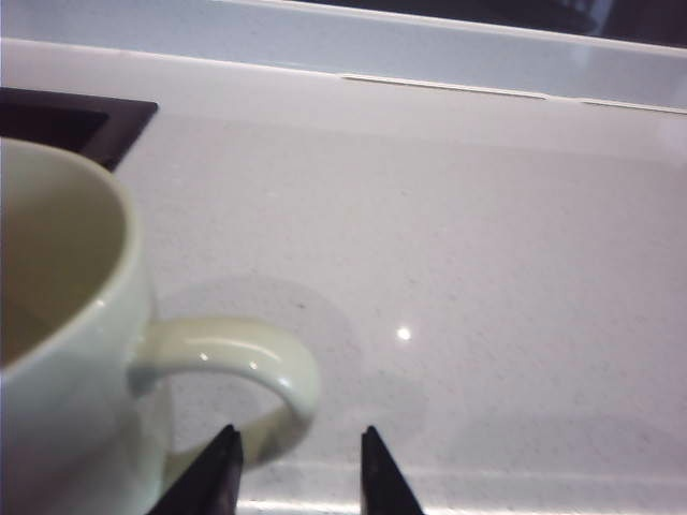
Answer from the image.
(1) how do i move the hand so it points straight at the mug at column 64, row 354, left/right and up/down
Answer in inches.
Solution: Shift it 1.5 inches left and 1.1 inches up.
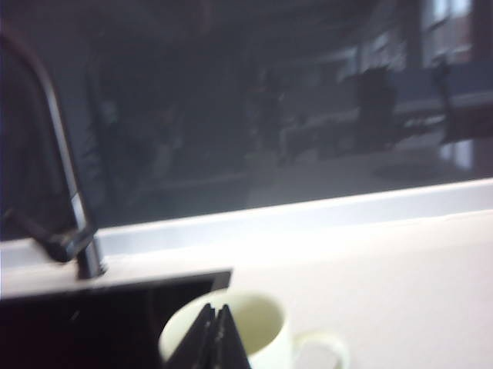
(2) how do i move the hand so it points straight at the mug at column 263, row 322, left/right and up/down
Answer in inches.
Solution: Shift it 0.6 inches right and 6.0 inches down.
